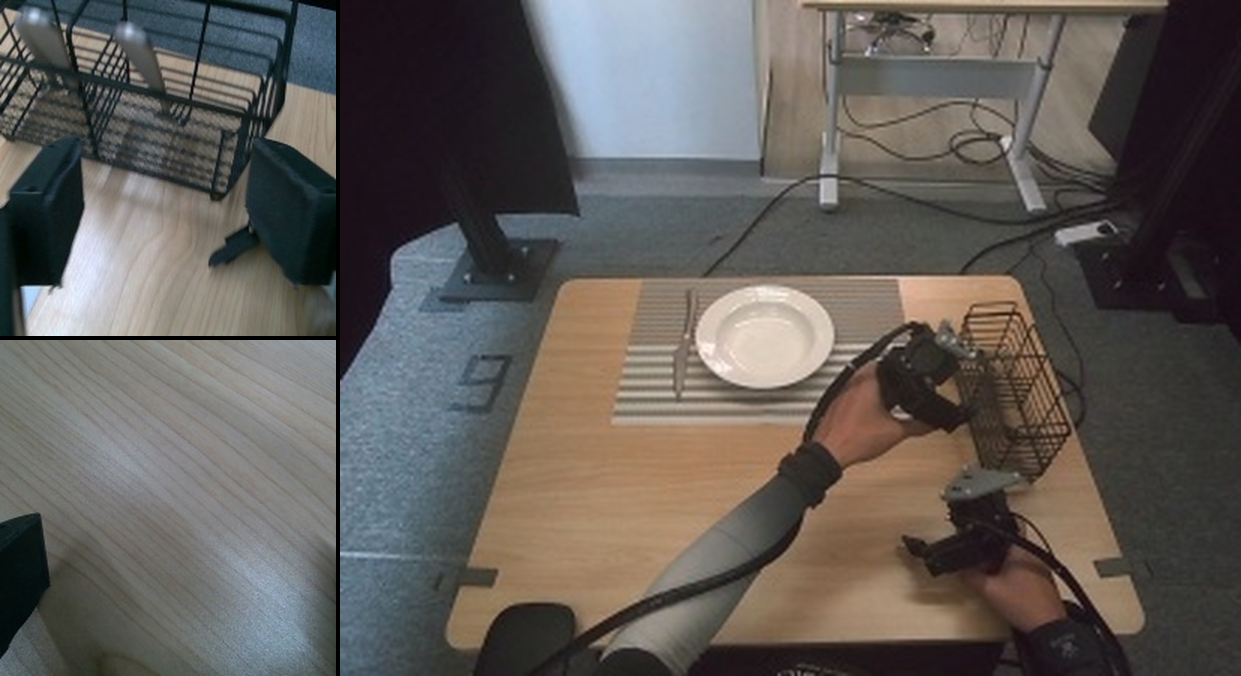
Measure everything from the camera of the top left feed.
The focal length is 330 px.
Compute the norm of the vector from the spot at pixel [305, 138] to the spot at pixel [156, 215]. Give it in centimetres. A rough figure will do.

16 centimetres

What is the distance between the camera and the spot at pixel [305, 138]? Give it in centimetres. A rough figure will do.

31 centimetres

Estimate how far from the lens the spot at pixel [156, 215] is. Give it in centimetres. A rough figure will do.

27 centimetres

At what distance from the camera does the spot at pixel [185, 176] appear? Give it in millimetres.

282 millimetres

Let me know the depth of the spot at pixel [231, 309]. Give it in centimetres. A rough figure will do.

24 centimetres

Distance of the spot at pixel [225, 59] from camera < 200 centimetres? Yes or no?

Yes

